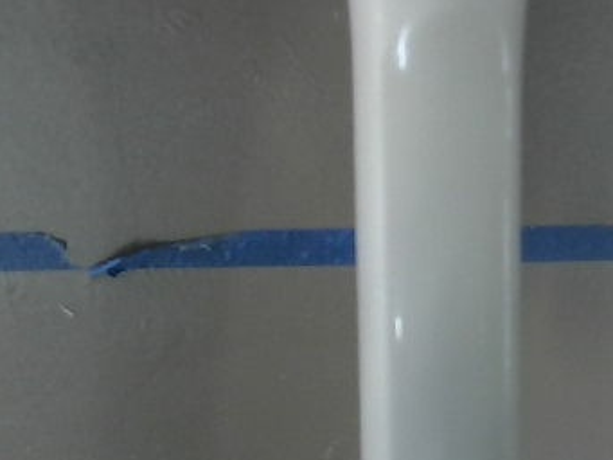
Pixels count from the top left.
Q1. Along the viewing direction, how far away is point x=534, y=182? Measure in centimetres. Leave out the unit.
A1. 18.6

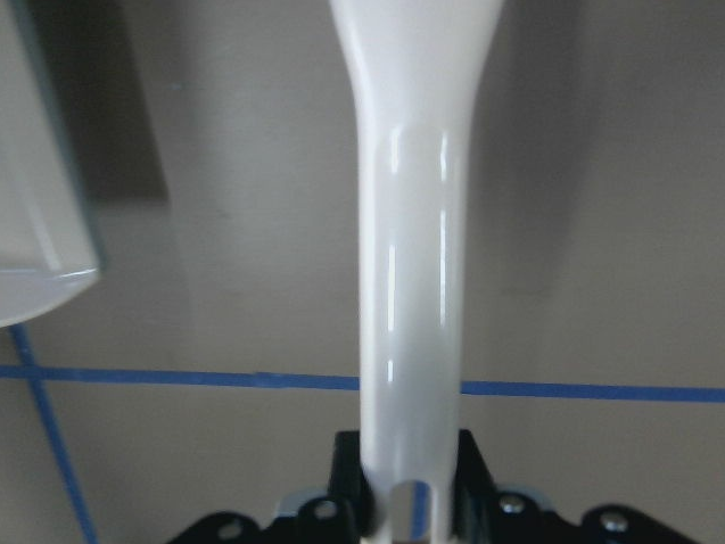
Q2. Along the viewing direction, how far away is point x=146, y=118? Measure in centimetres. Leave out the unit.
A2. 24.0

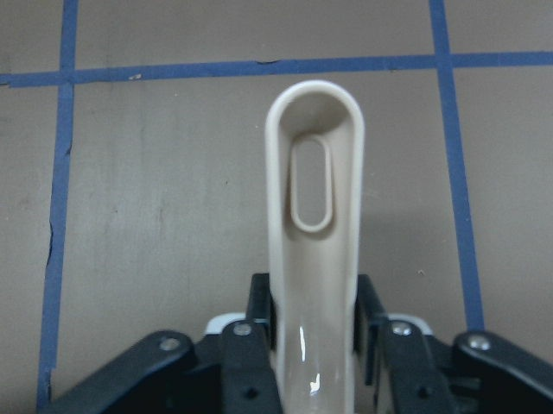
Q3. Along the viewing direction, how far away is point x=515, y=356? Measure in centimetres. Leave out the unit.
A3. 9.7

